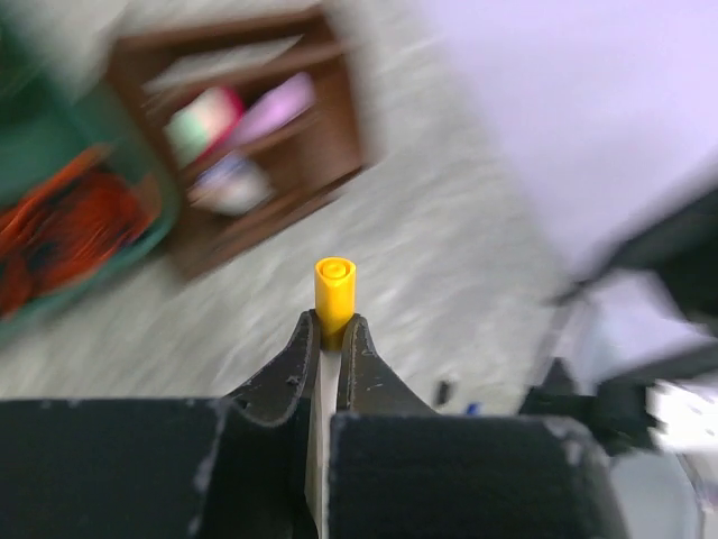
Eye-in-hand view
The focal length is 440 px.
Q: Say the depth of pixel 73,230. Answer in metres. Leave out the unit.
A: 0.285
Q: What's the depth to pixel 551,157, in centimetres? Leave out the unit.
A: 70.1
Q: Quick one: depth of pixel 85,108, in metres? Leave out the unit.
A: 0.288
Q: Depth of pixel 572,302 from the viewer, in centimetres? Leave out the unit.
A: 77.7
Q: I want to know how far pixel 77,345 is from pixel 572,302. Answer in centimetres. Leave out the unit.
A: 74.6
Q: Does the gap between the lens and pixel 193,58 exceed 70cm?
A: Nope
